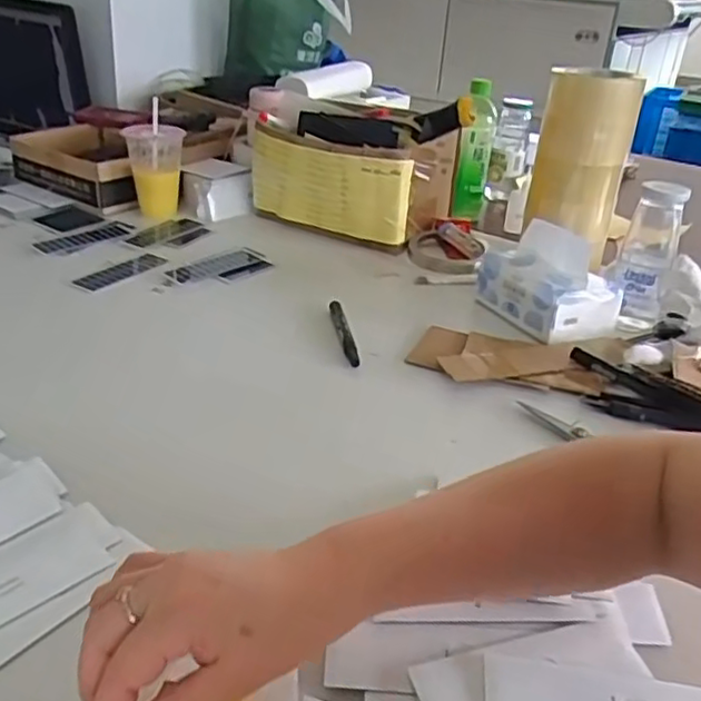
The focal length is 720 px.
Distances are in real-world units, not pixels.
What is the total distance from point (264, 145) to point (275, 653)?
82.6 cm

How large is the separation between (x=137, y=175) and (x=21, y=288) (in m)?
0.277

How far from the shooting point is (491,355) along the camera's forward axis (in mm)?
746

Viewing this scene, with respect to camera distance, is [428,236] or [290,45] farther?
[290,45]

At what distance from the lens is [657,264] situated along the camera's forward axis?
2.694 ft

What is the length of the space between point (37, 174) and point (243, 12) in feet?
2.057

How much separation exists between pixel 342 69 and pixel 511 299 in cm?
70.8

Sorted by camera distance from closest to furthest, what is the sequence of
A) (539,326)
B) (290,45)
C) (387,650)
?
(387,650), (539,326), (290,45)

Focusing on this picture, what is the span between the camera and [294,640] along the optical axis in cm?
32.6

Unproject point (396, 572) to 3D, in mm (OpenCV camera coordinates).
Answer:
(23, 108, 353)

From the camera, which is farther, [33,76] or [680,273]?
[33,76]

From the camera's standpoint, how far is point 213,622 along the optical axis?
0.311m

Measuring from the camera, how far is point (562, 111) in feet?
3.071

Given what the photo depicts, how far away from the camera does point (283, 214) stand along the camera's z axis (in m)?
1.046

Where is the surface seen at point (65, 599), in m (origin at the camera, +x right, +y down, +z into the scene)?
(-0.177, 0.155, 0.446)

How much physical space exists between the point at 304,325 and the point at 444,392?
0.189m

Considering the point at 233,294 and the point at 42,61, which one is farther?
the point at 42,61

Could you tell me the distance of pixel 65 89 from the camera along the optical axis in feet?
4.558

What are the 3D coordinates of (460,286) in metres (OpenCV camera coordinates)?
(0.137, -0.080, 0.912)

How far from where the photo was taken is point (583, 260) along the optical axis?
2.605ft

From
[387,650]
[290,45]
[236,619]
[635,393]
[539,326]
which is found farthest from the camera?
[290,45]

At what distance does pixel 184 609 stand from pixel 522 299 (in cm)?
59.0

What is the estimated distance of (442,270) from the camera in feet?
3.120
